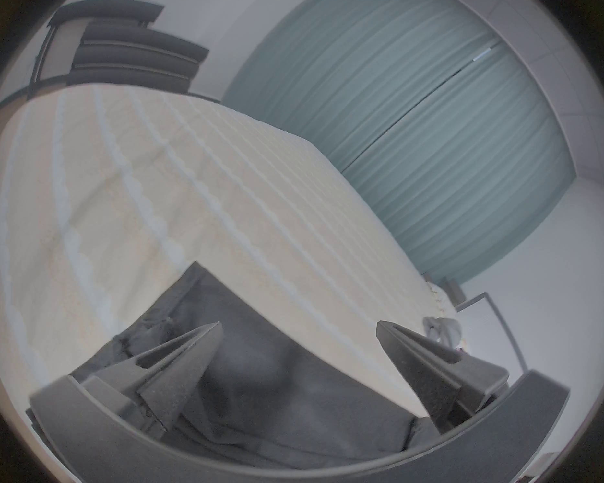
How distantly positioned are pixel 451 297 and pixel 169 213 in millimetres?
2019

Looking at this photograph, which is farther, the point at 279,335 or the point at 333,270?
the point at 333,270

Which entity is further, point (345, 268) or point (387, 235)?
point (387, 235)

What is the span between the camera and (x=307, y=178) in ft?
1.682

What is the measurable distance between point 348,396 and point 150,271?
8.86 inches

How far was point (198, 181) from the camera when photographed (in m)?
0.193

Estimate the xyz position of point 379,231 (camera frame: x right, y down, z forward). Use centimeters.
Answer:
(42.0, -5.7, 86.6)

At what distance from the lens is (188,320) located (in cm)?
9.4

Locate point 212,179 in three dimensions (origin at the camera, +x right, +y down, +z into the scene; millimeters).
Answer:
(-127, -89, 215)

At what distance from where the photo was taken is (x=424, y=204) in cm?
126.4

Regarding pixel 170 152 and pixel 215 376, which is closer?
pixel 215 376

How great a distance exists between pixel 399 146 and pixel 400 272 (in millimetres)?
1099

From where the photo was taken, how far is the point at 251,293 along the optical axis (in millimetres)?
162

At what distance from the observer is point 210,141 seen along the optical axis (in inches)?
10.43

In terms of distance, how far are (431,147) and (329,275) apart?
1.525 meters

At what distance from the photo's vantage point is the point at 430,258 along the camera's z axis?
1.426 metres

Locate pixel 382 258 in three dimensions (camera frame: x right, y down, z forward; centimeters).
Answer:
(29.4, 6.2, 58.0)

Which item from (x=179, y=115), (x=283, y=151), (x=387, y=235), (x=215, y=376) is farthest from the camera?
(x=387, y=235)

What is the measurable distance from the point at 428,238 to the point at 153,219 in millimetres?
1809

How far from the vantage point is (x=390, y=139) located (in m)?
1.162

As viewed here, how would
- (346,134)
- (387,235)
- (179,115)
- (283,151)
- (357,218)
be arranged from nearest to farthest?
(179,115)
(283,151)
(357,218)
(387,235)
(346,134)

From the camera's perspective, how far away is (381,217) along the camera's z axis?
57.16 inches

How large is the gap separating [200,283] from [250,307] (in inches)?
1.91
